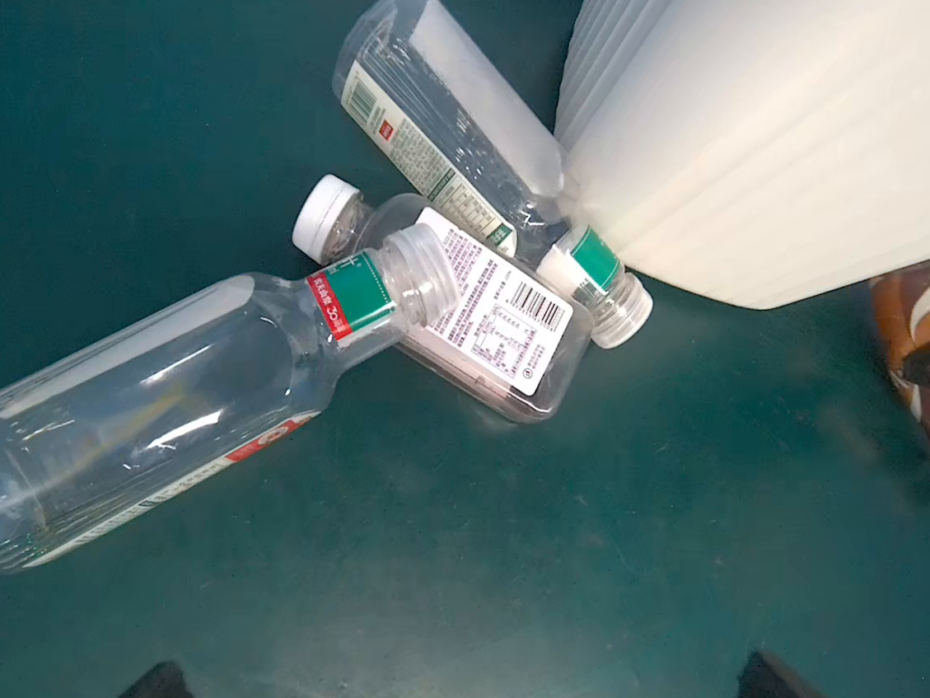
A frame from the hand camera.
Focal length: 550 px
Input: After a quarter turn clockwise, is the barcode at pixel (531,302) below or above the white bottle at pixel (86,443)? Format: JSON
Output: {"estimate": "below"}
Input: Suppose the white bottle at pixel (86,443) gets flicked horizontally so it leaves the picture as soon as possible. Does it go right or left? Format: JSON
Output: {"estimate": "left"}
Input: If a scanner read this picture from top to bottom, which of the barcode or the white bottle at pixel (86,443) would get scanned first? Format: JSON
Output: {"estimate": "the barcode"}
